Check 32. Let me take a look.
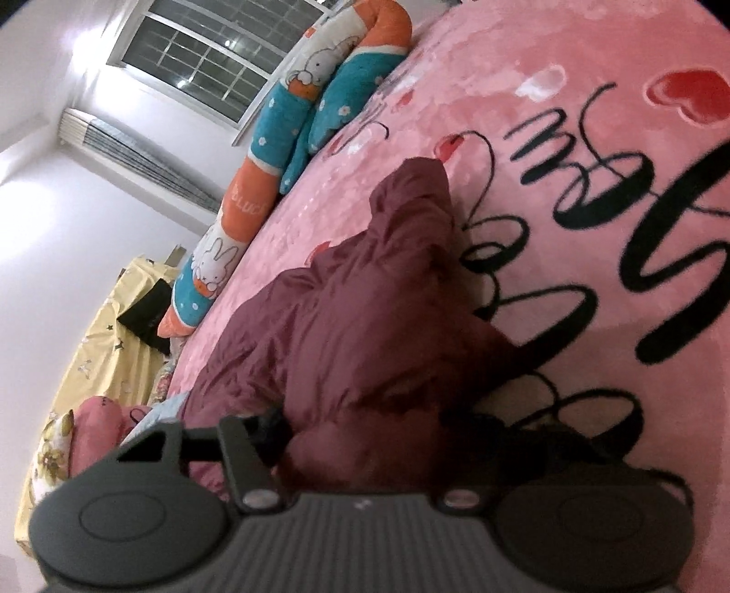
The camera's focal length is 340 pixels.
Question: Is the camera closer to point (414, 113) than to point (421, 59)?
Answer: yep

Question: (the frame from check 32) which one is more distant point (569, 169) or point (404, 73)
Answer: point (404, 73)

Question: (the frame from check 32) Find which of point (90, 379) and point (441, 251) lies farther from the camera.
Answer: point (90, 379)

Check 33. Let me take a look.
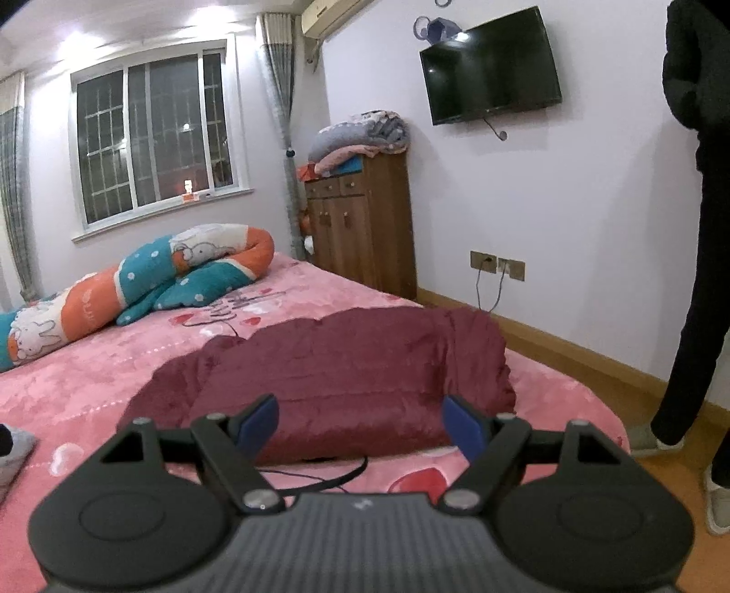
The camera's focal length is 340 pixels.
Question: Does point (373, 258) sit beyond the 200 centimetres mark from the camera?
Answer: nope

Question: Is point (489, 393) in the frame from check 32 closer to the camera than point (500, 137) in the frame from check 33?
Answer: yep

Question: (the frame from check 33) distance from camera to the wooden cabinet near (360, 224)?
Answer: 173.9 centimetres

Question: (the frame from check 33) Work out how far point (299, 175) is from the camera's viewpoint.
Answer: 210.5 centimetres

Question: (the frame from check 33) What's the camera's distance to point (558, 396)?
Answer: 35.1 centimetres

